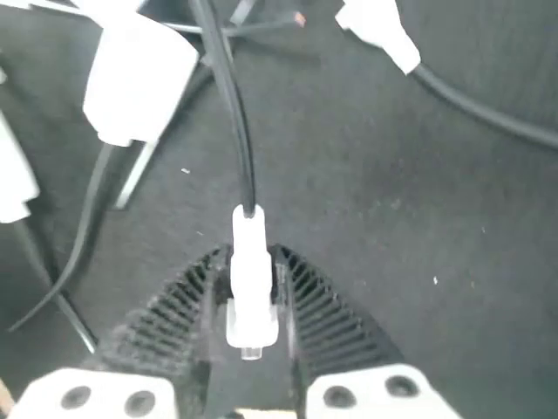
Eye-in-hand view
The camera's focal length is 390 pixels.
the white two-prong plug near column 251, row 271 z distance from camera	116 mm.
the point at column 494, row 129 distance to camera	191 mm.
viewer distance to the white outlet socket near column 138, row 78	163 mm.
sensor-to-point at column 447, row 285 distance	211 mm.
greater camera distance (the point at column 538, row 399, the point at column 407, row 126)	The point at column 538, row 399.
